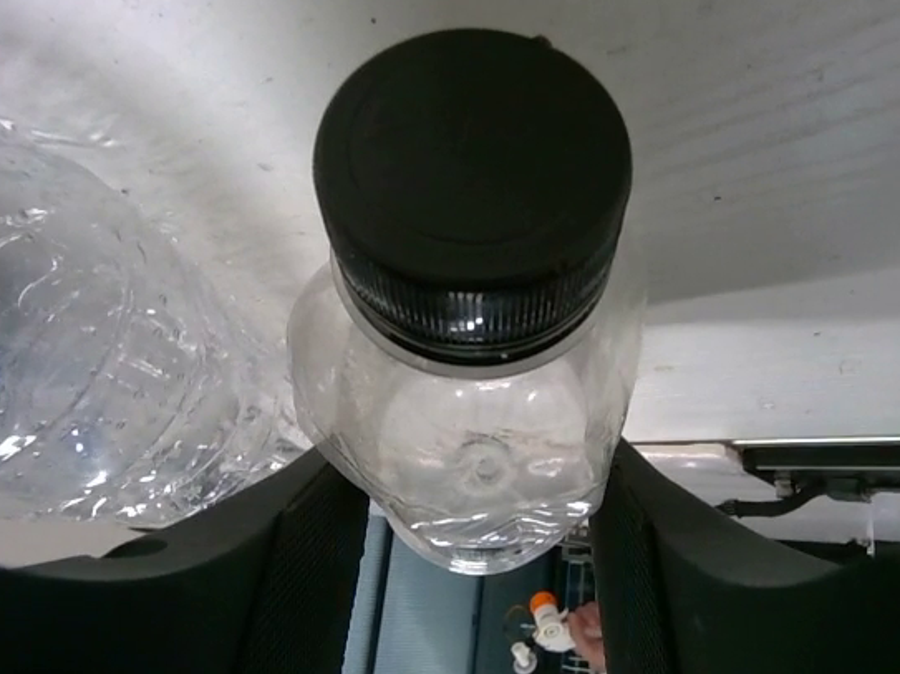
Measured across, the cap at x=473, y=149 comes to 3.3 centimeters.
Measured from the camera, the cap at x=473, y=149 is 7.0 centimeters away.
